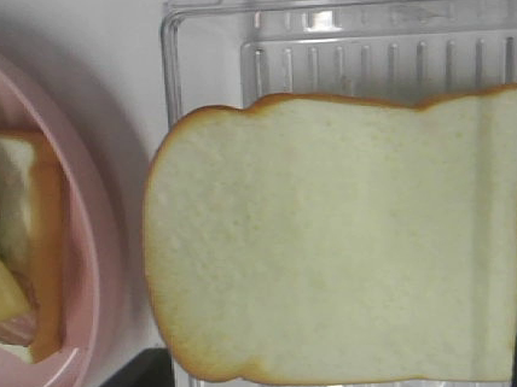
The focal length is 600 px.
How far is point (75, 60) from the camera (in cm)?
27.2
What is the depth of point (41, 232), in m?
0.27
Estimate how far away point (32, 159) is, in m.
0.26
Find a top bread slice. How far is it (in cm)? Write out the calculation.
Pixel: (22, 164)
Opposite edges: (3, 130), (59, 347)
Apparent size = √((59 − 3)² + (347 − 130)²) = 224 px
Physical size ≈ 10.4 cm
Distance = focal length × physical size ÷ apparent size = 600 × 10.4 ÷ 224 = 27.9 cm
